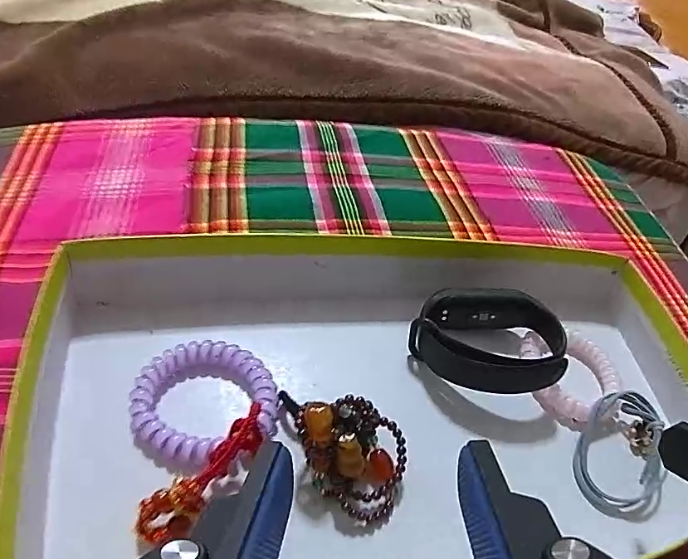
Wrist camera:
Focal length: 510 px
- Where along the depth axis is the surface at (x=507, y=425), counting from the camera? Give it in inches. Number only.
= 7.7
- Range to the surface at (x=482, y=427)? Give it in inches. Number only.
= 7.5
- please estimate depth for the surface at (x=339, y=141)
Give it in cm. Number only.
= 33.9
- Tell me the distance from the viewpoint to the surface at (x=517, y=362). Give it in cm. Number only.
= 18.6
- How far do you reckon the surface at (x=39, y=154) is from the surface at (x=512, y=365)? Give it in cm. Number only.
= 30.0
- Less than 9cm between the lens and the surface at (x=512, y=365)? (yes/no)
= no
